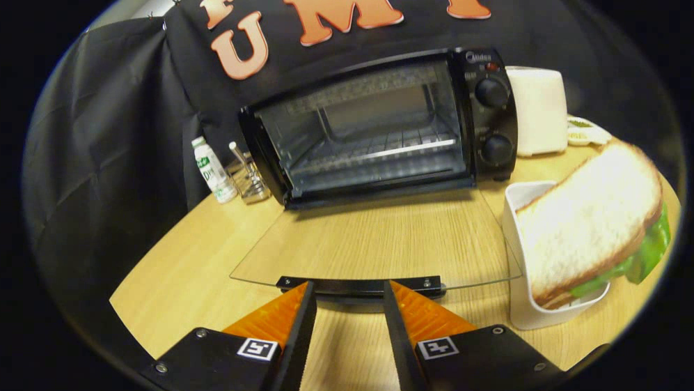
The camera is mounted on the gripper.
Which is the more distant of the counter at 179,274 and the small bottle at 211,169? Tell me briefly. The small bottle, by depth.
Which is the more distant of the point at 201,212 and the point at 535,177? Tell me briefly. The point at 201,212, by depth.
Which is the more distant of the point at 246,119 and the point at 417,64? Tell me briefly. The point at 246,119, by depth.
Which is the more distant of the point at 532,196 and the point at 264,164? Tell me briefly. The point at 264,164, by depth.
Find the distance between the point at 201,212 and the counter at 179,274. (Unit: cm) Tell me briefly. Close to 26.6 centimeters.
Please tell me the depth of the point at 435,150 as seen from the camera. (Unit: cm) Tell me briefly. About 28.1 centimeters.
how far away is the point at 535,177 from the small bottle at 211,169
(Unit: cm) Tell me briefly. About 61.0 centimeters, straight-line.
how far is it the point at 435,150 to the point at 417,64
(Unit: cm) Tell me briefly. ~13.5 centimeters
